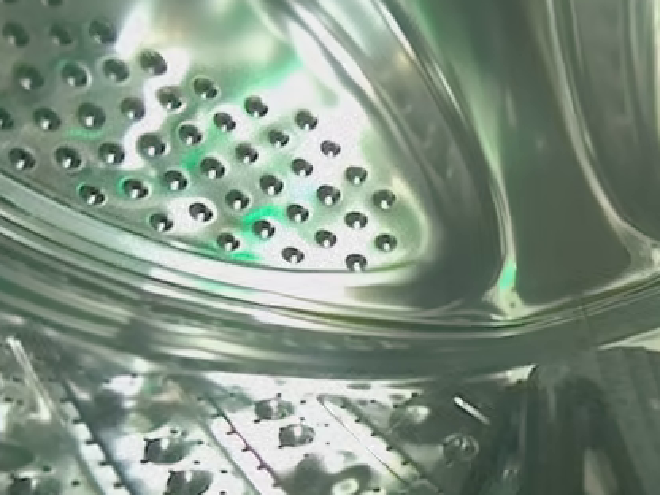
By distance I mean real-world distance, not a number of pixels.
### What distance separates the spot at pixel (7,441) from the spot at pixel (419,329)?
Somewhere around 15.7 centimetres.

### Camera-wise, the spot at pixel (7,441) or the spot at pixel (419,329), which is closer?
The spot at pixel (7,441), by the look of it.

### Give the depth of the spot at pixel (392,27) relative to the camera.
28.4 centimetres.

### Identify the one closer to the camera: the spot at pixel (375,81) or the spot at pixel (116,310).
Should be the spot at pixel (375,81).

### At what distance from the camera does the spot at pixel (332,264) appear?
The depth is 35.7 centimetres.

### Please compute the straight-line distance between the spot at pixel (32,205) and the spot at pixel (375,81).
approx 14.9 centimetres

